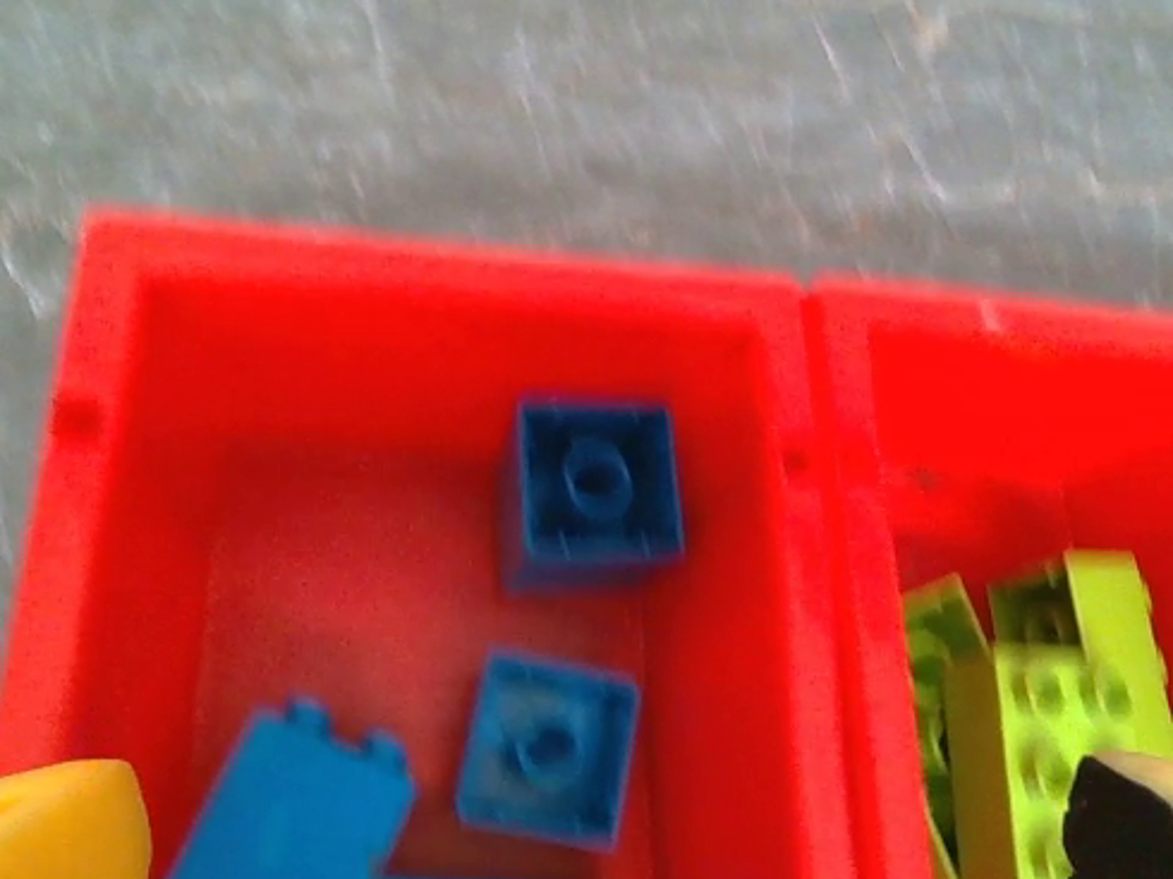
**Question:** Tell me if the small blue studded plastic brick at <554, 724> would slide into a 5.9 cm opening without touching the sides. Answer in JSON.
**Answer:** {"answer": true}

